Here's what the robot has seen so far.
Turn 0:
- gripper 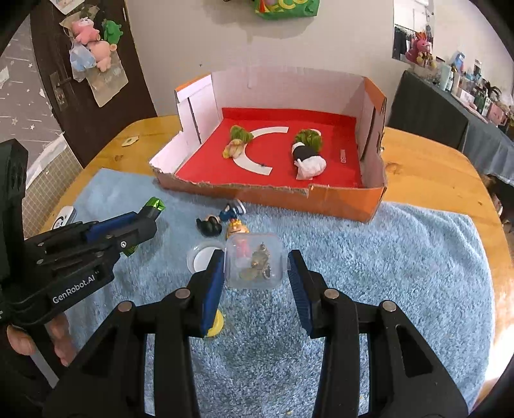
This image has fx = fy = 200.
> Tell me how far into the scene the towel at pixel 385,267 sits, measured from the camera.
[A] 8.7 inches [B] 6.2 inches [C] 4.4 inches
B
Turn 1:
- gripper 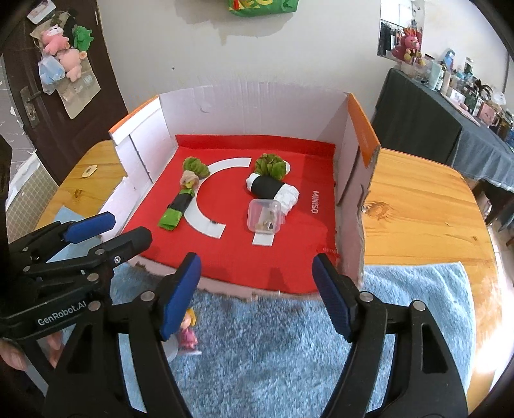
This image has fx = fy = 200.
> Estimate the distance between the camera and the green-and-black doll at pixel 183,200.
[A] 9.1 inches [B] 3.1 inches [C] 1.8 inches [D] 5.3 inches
A
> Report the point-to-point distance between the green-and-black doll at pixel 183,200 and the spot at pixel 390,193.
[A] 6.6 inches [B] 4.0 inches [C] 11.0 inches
C
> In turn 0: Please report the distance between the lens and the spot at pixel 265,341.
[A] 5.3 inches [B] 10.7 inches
A
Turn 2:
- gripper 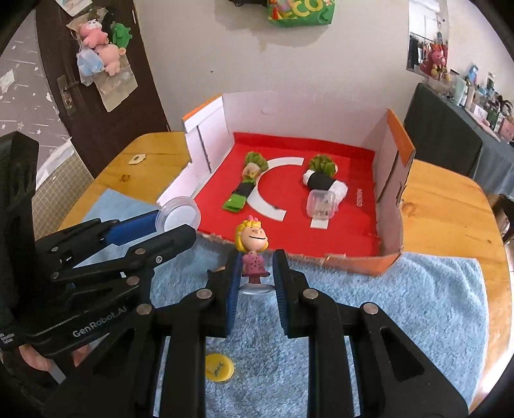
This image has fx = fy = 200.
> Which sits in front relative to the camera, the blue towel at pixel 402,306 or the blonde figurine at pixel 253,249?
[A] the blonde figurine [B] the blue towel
A
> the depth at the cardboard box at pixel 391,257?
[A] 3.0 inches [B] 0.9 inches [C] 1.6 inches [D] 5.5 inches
D
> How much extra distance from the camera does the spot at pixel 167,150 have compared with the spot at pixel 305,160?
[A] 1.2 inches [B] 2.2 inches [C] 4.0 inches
C
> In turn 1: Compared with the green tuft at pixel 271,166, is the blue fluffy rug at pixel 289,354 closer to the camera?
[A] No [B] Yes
B
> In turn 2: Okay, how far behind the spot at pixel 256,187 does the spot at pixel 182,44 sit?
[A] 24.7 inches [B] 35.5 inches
A
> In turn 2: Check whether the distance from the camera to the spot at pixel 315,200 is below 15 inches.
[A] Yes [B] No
A
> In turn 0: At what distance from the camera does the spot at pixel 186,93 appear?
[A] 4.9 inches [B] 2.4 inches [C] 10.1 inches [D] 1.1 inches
C
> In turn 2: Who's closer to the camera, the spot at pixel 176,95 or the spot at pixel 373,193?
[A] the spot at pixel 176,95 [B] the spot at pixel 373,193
B
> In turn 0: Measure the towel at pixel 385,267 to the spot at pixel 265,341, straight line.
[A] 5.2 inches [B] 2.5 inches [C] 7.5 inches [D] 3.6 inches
A
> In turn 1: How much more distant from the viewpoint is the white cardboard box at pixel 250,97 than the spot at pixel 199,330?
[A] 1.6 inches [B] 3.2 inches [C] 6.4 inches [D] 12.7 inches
B
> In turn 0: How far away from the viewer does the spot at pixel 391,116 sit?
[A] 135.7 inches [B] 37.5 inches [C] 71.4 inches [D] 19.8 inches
B
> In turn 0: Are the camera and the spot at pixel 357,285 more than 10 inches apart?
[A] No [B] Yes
A
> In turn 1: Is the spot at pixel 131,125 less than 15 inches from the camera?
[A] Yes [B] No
A
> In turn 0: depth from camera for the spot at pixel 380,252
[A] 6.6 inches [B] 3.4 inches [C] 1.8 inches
A
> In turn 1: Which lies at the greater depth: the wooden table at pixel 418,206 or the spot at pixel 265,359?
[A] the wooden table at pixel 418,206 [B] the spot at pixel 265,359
A
